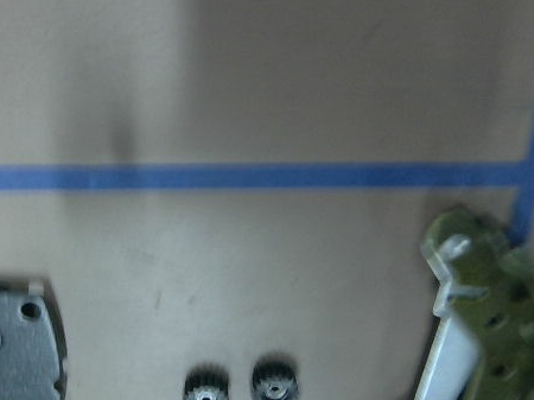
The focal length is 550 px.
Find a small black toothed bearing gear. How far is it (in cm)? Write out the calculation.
Location: (274, 382)
Edge pixels: (252, 386), (298, 386)
Apparent size = 298 - 252 = 46 px
Real size ≈ 2.0 cm
Depth = focal length * real size / apparent size = 550 * 2.0 / 46 = 23.9 cm
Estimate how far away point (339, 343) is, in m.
0.244
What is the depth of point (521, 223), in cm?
21.9
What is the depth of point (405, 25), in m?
0.187
